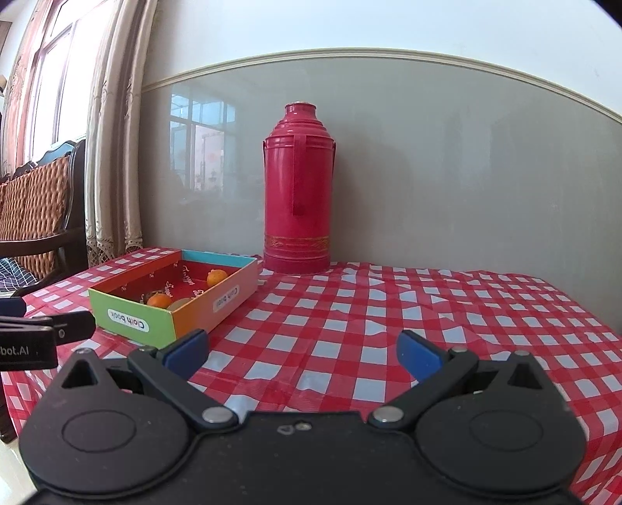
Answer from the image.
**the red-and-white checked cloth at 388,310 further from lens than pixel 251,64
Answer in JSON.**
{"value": false}

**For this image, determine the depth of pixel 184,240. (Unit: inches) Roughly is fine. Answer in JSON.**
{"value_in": 32}

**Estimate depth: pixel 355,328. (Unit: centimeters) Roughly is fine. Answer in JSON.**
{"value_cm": 38}

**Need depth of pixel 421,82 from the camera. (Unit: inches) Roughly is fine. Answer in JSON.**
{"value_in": 22}

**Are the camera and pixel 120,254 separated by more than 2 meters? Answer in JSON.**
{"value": false}

